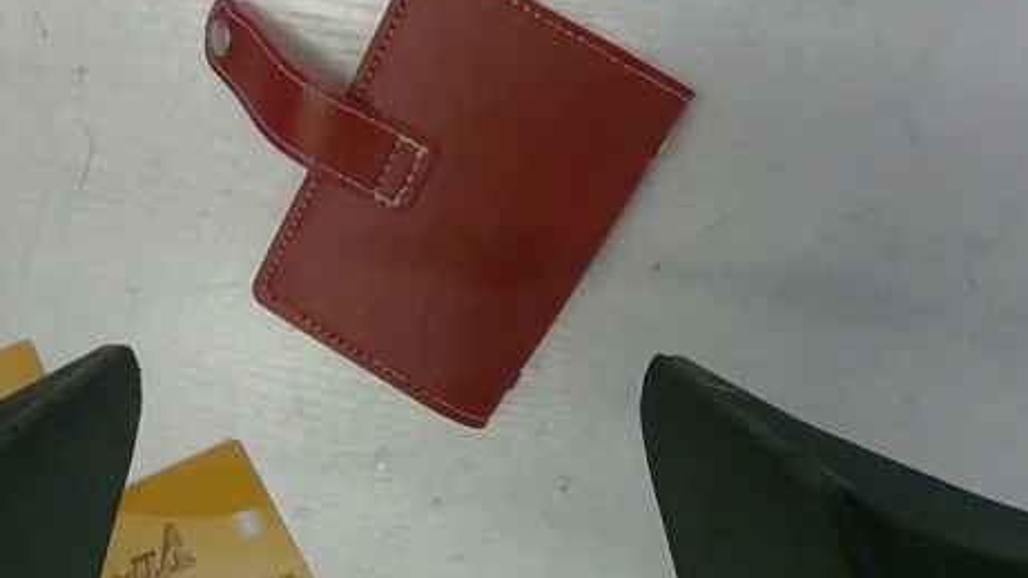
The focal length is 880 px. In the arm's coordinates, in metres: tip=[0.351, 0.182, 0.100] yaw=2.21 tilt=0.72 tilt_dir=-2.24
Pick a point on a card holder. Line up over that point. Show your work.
Card holder: pixel (487, 148)
Where the gripper would land: (462, 275)
Offset right in the image ≈ 0.006 m
Offset up in the image ≈ 0.033 m
Image right, in the arm's axes = (cos(yaw), sin(yaw)) = (cos(2.21), sin(2.21)) = (-0.597, 0.803)
Image up, in the arm's axes = (-sin(yaw), cos(yaw)) = (-0.803, -0.597)
Move = offset right × image right + offset up × image up = 0.006 × (-0.597, 0.803) + 0.033 × (-0.803, -0.597) = (-0.030, -0.015) m
Goal = tip + move = (0.351, 0.182) + (-0.030, -0.015) = (0.321, 0.167) m
Distance to move = √((-0.030)² + (-0.015)²) = 0.034 m
Lined up before moving (within 0.02 m)? 0.034 ≥ 0.02, so no
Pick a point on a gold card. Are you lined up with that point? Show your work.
Gold card: pixel (204, 552)
Where the gripper would land: (462, 275)
Offset right in the image ≈ -0.086 m
Offset up in the image ≈ -0.098 m
Image right, in the arm's axes = (cos(yaw), sin(yaw)) = (cos(2.21), sin(2.21)) = (-0.597, 0.803)
Image up, in the arm's axes = (-sin(yaw), cos(yaw)) = (-0.803, -0.597)
Move = offset right × image right + offset up × image up = -0.086 × (-0.597, 0.803) + (-0.098) × (-0.803, -0.597) = (0.130, -0.011) m
Goal = tip + move = (0.351, 0.182) + (0.130, -0.011) = (0.481, 0.171) m
Distance to move = √(0.130² + (-0.011)²) = 0.130 m
Lined up (within 0.02 m)? 0.130 ≥ 0.02, so no
